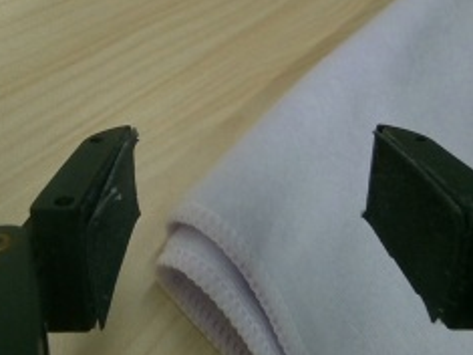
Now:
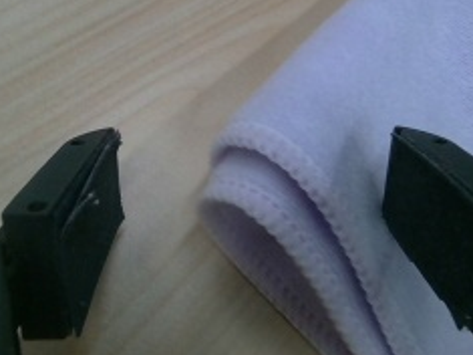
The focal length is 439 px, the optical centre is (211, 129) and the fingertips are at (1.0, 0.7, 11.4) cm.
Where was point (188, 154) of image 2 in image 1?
[149, 224]
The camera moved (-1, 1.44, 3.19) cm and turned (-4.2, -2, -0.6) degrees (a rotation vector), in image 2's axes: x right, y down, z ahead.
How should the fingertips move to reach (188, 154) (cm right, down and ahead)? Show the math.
Match in image 1: (149, 224)
Lens distortion: small
Without the rotation = (149, 224) rotated by (4.2, 2, 0.6) degrees = (164, 190)
Disparity in y = 190 − 154 = 36 px
Pixels from centre = 190 − 129 = 61 px
Depth = (focal length × move down − pixels from centre × move ahead) / disparity = (439 × 1.44 − 61 × 3.19) / 36 = (632.16 − 194.59) / 36 = 437.57 / 36 = 12.2 cm
Right of the camera = (x − centre x) × depth / focal length = (188 − 211) × 12.2 / 439 = -0.6 cm
Down from the camera = (y − centre y) × depth / focal length = (154 − 129) × 12.2 / 439 = 0.7 cm
Offset = (right, down, depth) − fingertips = (-0.6, 0.7, 12.2) − (1.0, 0.7, 11.4) = (-1.6, 0.0, 0.8) cm
Between the fingers? maybe
